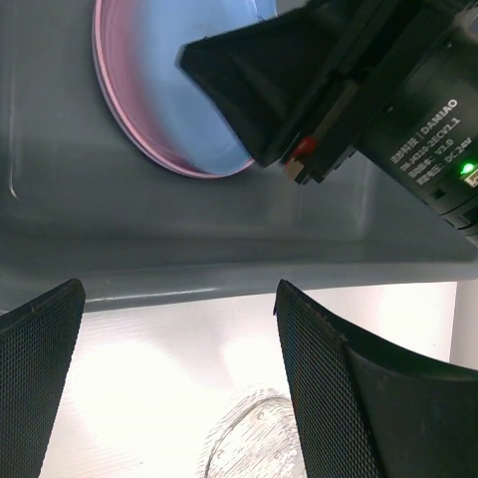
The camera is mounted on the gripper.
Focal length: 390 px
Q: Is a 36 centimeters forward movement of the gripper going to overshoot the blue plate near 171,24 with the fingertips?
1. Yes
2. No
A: 1
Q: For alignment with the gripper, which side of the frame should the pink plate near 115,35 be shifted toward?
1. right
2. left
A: 1
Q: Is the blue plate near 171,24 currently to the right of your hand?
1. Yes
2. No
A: 2
